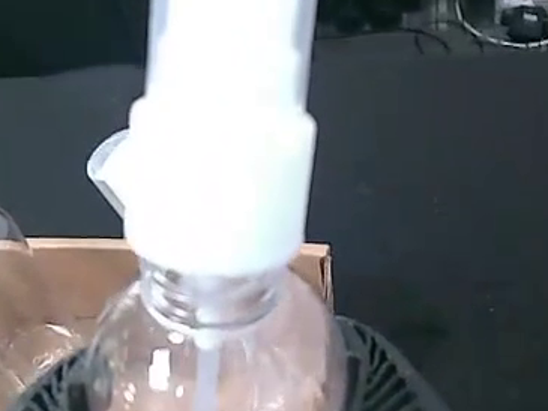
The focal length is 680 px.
Looking at the spot at pixel (332, 363) and the spot at pixel (538, 221), what sits nearer the lens is the spot at pixel (332, 363).
The distance of the spot at pixel (332, 363) from the spot at pixel (251, 150) is about four centimetres.
The spot at pixel (155, 335) lies at roughly eleven centimetres from the camera.
Along the camera's viewing axis, the spot at pixel (484, 71) is thirty-nine centimetres out.
Along the depth axis, the spot at pixel (473, 233) lies beyond the spot at pixel (323, 339) by twenty centimetres.
From the spot at pixel (484, 71) to the spot at pixel (323, 339) it is thirty-two centimetres.
Along the camera's viewing axis, the spot at pixel (251, 150) is nine centimetres out.
